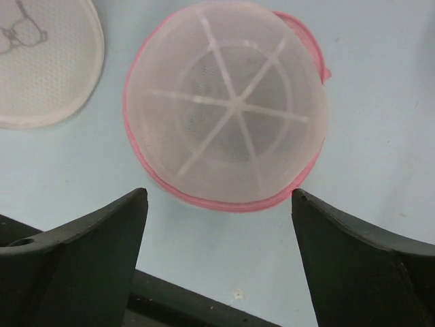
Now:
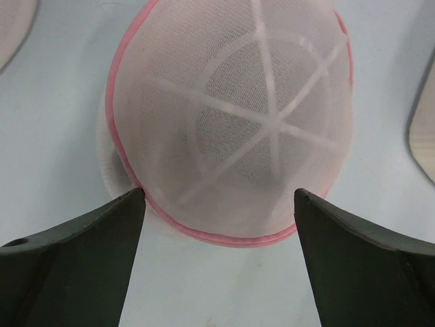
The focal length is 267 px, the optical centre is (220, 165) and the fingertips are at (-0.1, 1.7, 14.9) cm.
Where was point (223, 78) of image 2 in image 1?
[192, 80]
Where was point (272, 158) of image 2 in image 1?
[242, 131]
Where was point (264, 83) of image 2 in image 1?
[222, 78]
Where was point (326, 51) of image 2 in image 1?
[273, 45]
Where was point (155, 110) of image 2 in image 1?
[152, 110]
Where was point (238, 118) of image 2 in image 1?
[208, 105]
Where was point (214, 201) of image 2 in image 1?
[207, 172]
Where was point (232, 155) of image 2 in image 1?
[210, 133]
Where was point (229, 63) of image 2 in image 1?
[194, 69]
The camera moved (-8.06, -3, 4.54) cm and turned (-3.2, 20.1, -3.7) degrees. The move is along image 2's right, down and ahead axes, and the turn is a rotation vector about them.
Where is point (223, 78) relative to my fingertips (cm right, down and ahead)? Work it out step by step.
Same point in image 1: (192, 80)
Lens distortion: small
Corrected for the turn = (192, 80) rotated by (3.2, -20.1, 3.7) degrees = (95, 48)
Shift in x = 95 - 223 = -128 px
Pixels from centre = 95 - 220 = -125 px
Depth = (focal length · move right - pixels from centre · move ahead) / shift = (267 · (-8.06) - (-125) · 4.54) / (-128) = (-2152.02 - (-567.5)) / (-128) = -1584.52 / (-128) = 12.4 cm
Right of the camera = (x - centre x) · depth / focal length = (223 - 220) · 12.4 / 267 = 0.1 cm
Down from the camera = (y - centre y) · depth / focal length = (78 - 165) · 12.4 / 267 = -4.0 cm
Offset = (right, down, depth) - fingertips = (0.1, -4.0, 12.4) - (-0.1, 1.7, 14.9) = (0.2, -5.7, -2.5) cm
Would closing now pinch that exact spot? no
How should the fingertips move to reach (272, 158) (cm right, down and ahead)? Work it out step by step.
Same point in image 1: (242, 131)
Lens distortion: small
Corrected for the turn = (242, 131) rotated by (3.2, -20.1, 3.7) degrees = (149, 113)
Shift in x = 149 - 272 = -123 px
Pixels from centre = 149 - 220 = -71 px
Depth = (focal length · move right - pixels from centre · move ahead) / shift = (267 · (-8.06) - (-71) · 4.54) / (-123) = (-2152.02 - (-322.34)) / (-123) = -1829.68 / (-123) = 14.9 cm
Right of the camera = (x - centre x) · depth / focal length = (272 - 220) · 14.9 / 267 = 2.9 cm
Down from the camera = (y - centre y) · depth / focal length = (158 - 165) · 14.9 / 267 = -0.4 cm
Offset = (right, down, depth) - fingertips = (2.9, -0.4, 14.9) - (-0.1, 1.7, 14.9) = (3.0, -2.1, 0.0) cm
Would closing now pinch that exact spot? no
